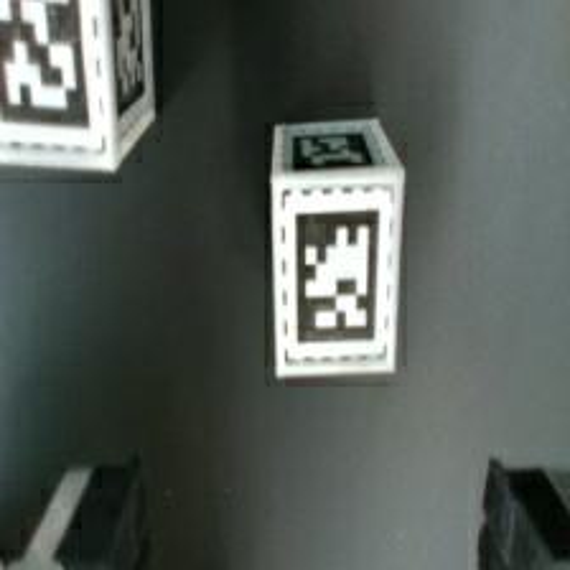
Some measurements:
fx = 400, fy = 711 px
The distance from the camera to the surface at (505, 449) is 14.9 centimeters.
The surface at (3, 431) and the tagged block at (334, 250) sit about 13.0 centimeters from each other.
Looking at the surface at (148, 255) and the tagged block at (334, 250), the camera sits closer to the tagged block at (334, 250).
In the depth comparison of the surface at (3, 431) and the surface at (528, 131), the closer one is the surface at (528, 131).
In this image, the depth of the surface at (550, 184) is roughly 12.6 centimeters.
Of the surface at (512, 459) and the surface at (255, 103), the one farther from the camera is the surface at (512, 459).
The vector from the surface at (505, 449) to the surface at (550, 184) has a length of 5.7 centimeters.
